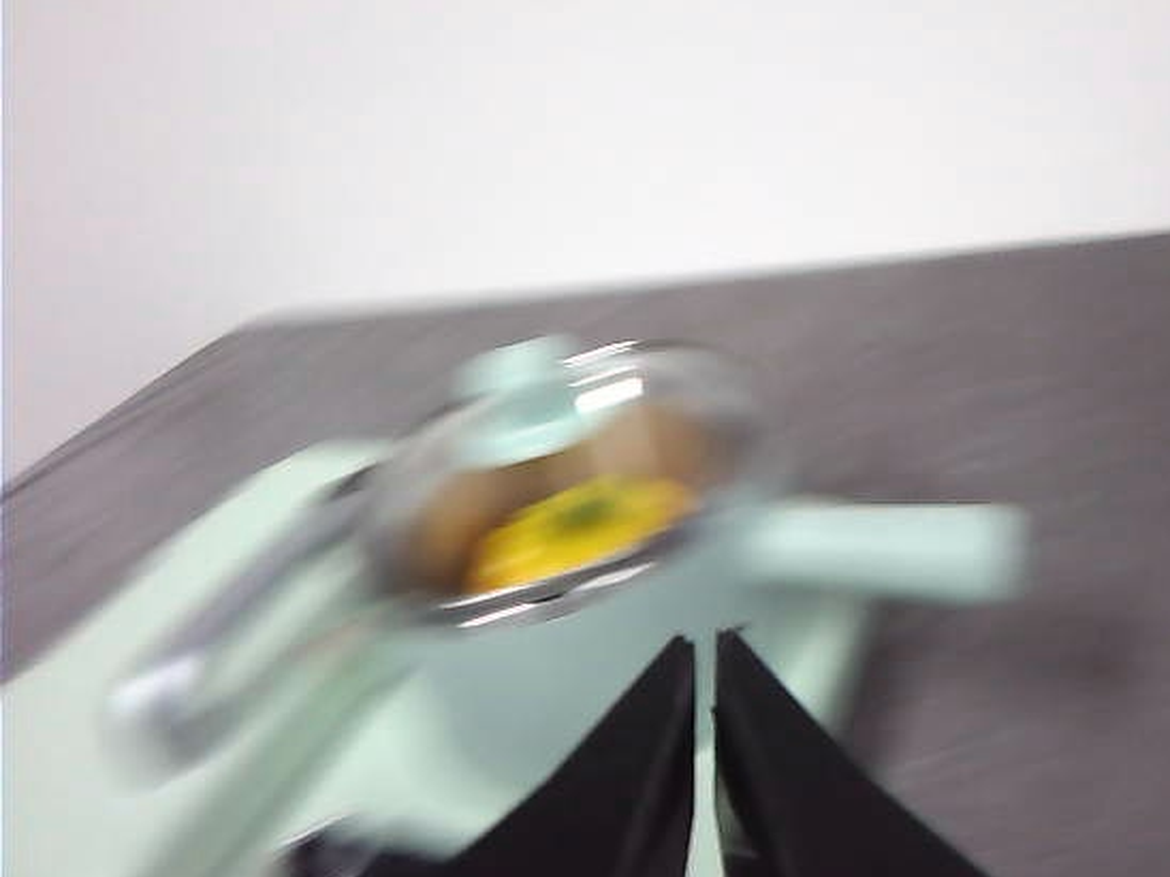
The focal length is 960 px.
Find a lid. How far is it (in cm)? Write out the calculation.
Pixel: (515, 523)
Edges: (371, 519), (755, 410)
Apparent size = sqrt((755 - 371)^2 + (519 - 410)^2) = 399 px
Actual size ≈ 15.1 cm
Depth = focal length * actual size / apparent size = 960 * 15.1 / 399 = 36.3 cm
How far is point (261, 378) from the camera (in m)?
0.920
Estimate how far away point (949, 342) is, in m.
0.635
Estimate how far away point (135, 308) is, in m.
1.148
